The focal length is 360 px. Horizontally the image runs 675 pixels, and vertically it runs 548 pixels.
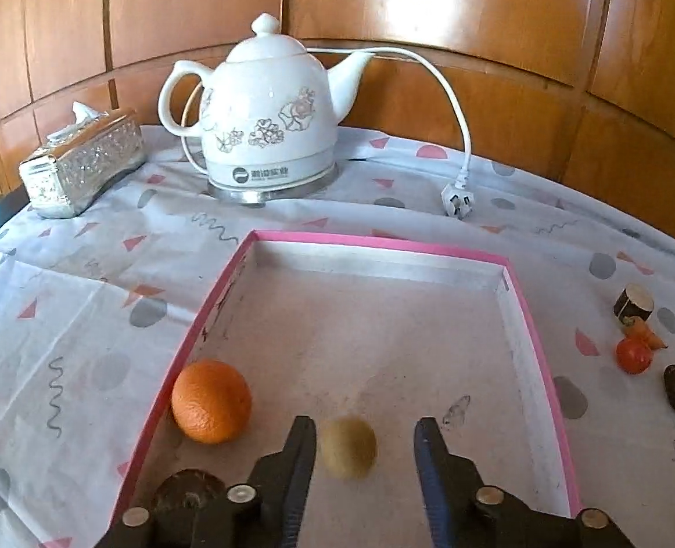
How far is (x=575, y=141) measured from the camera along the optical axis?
0.37 meters

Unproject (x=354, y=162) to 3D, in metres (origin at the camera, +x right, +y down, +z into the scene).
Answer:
(0.019, -0.145, 0.446)

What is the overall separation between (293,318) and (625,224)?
18.24 inches

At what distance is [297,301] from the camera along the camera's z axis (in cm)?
23.7

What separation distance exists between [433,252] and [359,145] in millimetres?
249

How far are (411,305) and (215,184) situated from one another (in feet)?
0.85

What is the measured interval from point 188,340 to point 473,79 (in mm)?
426

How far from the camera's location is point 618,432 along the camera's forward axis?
15.7 cm

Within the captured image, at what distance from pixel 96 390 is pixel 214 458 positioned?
101 mm

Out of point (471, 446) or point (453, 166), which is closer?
point (471, 446)

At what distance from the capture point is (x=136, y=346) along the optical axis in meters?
0.21

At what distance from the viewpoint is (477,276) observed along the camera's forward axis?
9.62 inches

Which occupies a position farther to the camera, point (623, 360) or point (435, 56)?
point (435, 56)

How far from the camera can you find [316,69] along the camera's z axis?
32.3 centimetres

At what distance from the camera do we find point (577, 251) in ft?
0.96

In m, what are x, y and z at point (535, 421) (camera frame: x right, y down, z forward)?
(0.104, 0.074, 0.154)

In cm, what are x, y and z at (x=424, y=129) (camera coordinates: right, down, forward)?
(11.1, -19.7, 43.9)

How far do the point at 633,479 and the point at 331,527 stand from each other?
0.18 m

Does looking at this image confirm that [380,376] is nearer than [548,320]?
Yes

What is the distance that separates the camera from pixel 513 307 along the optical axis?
211 millimetres

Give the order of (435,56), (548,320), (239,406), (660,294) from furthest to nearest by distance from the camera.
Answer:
1. (435,56)
2. (660,294)
3. (548,320)
4. (239,406)

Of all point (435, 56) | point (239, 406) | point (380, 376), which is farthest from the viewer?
point (435, 56)

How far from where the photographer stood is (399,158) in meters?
0.43
